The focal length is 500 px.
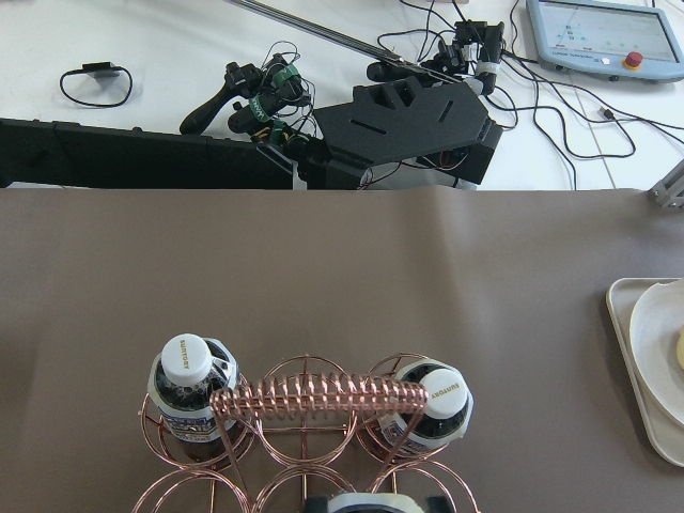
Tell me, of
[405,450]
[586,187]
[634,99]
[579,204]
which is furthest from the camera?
[634,99]

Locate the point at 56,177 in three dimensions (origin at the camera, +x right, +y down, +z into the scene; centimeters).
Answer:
(-38.8, -11.0, 67.2)

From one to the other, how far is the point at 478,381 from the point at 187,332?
324 millimetres

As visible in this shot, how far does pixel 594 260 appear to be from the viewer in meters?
0.639

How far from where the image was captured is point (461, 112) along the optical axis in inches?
28.18

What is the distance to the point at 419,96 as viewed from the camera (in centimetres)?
72.7

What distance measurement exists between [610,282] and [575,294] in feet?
0.178

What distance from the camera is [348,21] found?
0.988m

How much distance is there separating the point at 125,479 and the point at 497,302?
441mm

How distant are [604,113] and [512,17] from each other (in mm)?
297

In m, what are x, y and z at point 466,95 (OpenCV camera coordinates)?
(0.184, -0.243, 0.737)

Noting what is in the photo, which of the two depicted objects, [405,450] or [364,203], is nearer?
[405,450]

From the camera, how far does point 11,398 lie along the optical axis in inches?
19.48

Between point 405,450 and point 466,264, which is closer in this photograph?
point 405,450

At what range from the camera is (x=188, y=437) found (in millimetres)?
381

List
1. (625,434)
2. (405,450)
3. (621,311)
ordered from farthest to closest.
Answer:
(621,311), (625,434), (405,450)

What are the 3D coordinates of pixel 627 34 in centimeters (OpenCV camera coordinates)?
(58.2, -45.9, 100.9)

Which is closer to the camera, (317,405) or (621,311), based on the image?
(317,405)

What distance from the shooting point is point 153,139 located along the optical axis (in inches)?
24.13

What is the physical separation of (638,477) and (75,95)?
3.129 ft

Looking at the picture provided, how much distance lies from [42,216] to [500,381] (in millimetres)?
569

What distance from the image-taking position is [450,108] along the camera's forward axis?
0.721 metres

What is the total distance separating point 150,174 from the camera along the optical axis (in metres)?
0.663
